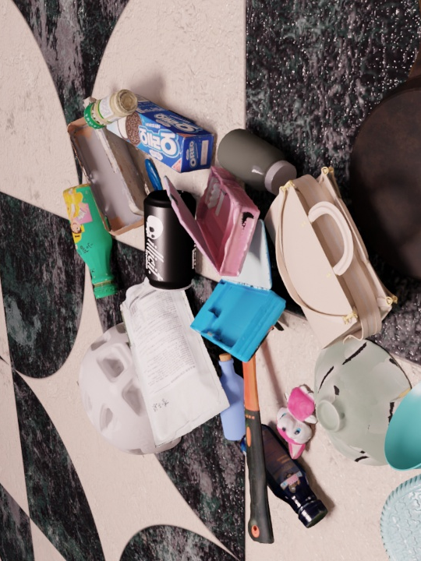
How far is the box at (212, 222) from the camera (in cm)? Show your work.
Edges: (165, 177), (238, 275)
Actual span ≈ 15.7 cm
Span in the image = sqrt((238 - 165)^2 + (275 - 177)^2) = 122 px
Focal length ≈ 720 px
Distance = focal length * actual span / span in the image = 720 * 15.7 / 122 = 92.7 cm
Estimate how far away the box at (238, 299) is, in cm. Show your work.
Edges: (263, 222), (192, 328)
Actual span ≈ 17.1 cm
Span in the image = sqrt((263 - 192)^2 + (328 - 222)^2) = 128 px
Distance = focal length * actual span / span in the image = 720 * 17.1 / 128 = 96.2 cm
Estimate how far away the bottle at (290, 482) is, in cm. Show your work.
Edges: (261, 426), (323, 517)
Actual span ≈ 16.0 cm
Span in the image = sqrt((323 - 261)^2 + (517 - 426)^2) = 110 px
Distance = focal length * actual span / span in the image = 720 * 16.0 / 110 = 104.7 cm
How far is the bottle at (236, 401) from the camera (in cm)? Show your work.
Edges: (229, 355), (231, 441)
Actual span ≈ 13.3 cm
Span in the image = sqrt((231 - 229)^2 + (441 - 355)^2) = 86 px
Distance = focal length * actual span / span in the image = 720 * 13.3 / 86 = 111.3 cm
